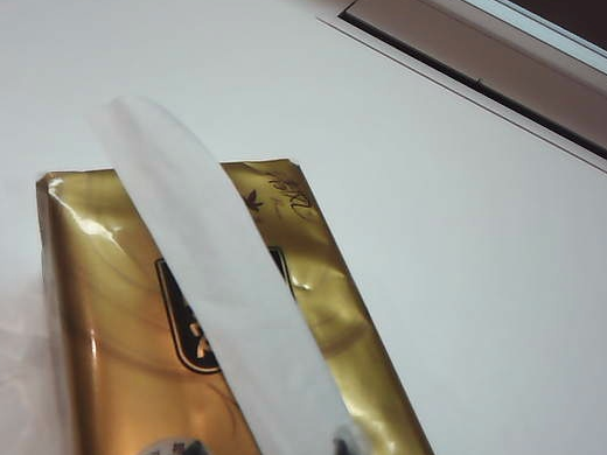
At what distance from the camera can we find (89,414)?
0.137m

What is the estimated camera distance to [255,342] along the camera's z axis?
0.425ft

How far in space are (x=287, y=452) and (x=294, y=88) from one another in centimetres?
26.9

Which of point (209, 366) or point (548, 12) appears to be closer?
point (209, 366)

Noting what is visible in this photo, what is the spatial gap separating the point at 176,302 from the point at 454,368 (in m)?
0.146

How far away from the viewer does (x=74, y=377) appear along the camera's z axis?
14.3 cm

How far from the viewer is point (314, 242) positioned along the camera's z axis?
0.633 feet

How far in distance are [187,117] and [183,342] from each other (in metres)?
0.185

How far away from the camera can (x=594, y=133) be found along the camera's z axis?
0.408m

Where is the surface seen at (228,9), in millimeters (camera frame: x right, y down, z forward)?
(-53, -154, 384)

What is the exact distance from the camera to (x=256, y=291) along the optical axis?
138 millimetres

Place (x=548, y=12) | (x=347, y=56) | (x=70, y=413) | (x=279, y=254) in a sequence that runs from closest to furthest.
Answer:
(x=70, y=413), (x=279, y=254), (x=347, y=56), (x=548, y=12)

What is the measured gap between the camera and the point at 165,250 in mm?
137

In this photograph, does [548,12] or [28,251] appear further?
[548,12]

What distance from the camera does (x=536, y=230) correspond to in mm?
321

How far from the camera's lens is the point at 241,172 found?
0.204 meters

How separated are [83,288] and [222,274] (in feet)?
0.156

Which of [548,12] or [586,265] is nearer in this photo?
[586,265]

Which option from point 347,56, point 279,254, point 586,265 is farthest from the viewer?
point 347,56

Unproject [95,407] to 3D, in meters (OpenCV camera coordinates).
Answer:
(-0.053, 0.046, 0.138)

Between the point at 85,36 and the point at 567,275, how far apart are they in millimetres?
317

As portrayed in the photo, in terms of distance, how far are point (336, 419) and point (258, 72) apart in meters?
0.266

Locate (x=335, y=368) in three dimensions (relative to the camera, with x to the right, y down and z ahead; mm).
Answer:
(10, 44, 164)
